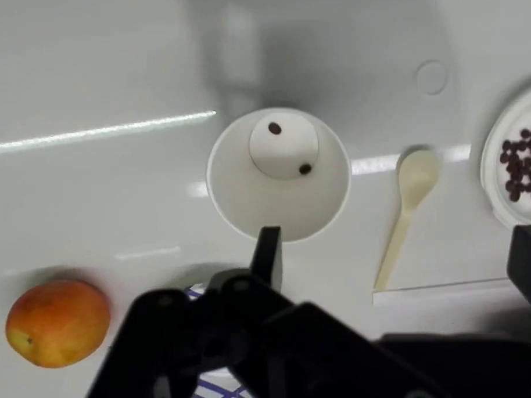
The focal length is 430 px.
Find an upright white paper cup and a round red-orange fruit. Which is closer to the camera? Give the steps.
Upright white paper cup: pixel (291, 206), depth ≈ 32.3 cm
Round red-orange fruit: pixel (58, 323), depth ≈ 35.9 cm
Depths: 32.3 < 35.9
Closer to the camera: upright white paper cup
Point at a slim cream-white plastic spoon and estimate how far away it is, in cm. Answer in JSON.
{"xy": [409, 204], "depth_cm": 38.9}
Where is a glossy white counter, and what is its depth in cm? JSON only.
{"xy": [134, 206], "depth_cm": 38.2}
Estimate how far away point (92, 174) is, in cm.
37.1
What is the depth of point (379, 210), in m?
0.391
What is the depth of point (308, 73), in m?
0.351
